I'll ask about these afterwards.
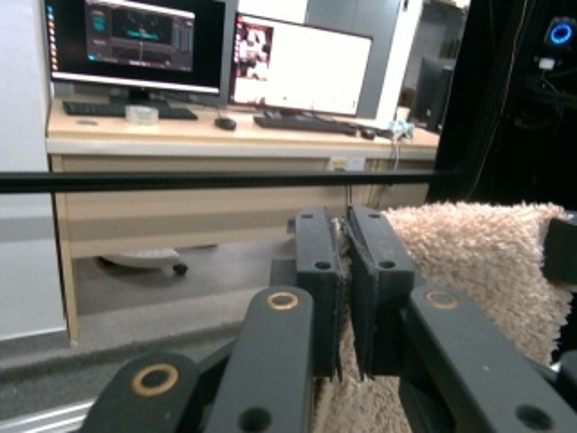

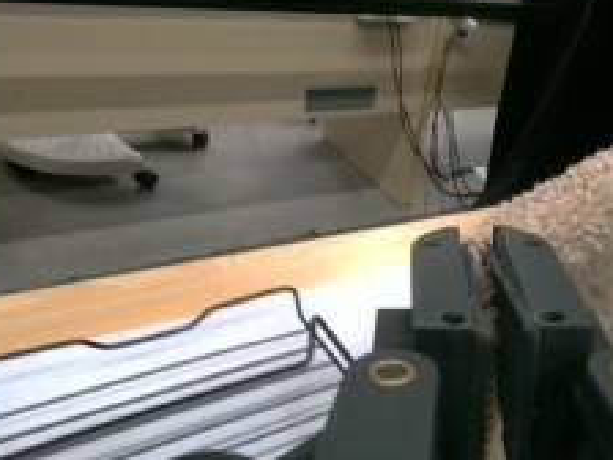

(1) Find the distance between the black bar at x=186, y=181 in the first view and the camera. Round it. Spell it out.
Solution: ninety-six centimetres
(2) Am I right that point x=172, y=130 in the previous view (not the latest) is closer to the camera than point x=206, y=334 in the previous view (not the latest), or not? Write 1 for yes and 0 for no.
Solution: 1
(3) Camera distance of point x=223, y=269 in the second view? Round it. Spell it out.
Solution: fifty-five centimetres
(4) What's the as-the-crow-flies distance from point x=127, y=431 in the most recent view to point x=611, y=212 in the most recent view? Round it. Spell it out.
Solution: thirty-two centimetres
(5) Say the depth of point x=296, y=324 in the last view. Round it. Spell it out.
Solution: forty-six centimetres
